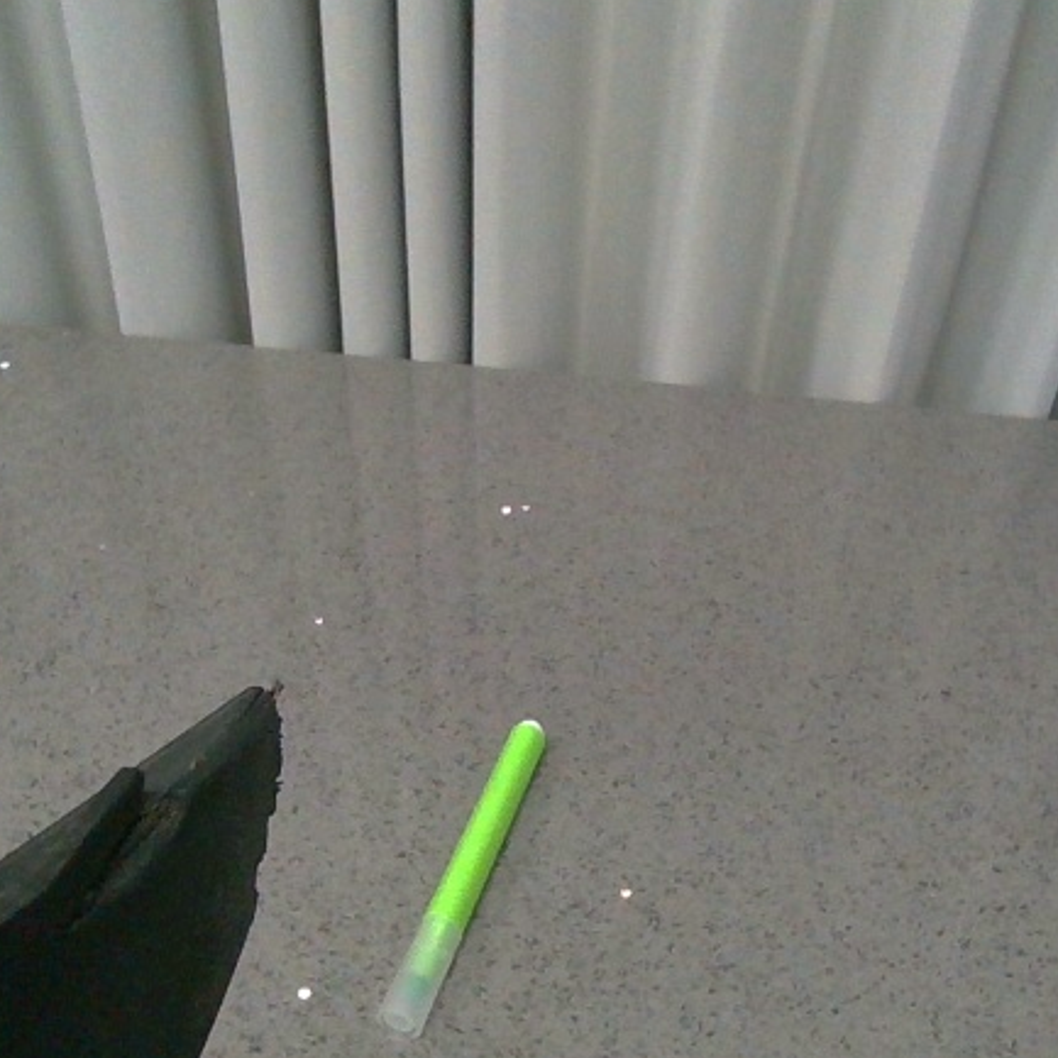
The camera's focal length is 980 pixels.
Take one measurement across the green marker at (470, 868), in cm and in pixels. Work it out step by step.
Real span ≈ 12.9 cm
Endpoints: (396, 1030), (537, 724)
Span in the image = sqrt((537 - 396)^2 + (1030 - 724)^2) = 337 px
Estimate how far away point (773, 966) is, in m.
0.332
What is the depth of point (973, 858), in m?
0.373
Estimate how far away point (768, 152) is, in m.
0.640
